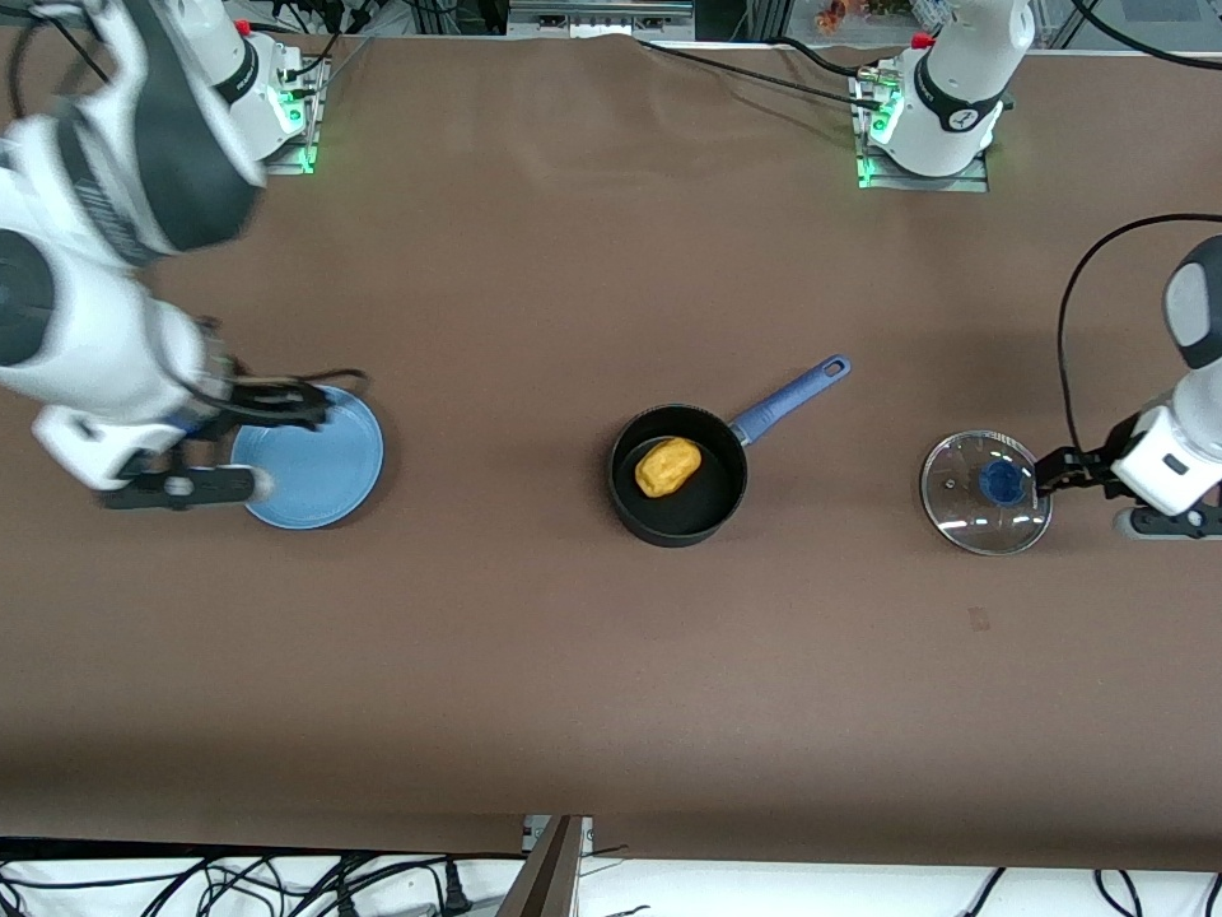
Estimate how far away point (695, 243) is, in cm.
121.4
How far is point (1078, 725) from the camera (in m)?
1.003
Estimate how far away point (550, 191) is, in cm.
122.4
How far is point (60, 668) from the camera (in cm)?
102.0
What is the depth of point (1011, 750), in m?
0.992
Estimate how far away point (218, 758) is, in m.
0.986
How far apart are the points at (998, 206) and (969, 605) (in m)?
0.603
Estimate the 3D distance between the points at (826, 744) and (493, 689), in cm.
40.6
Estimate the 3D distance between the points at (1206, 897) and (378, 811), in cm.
95.4
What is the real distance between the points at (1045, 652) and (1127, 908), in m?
0.288
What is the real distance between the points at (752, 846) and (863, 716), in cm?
20.3
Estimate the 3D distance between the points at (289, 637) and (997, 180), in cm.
119.5
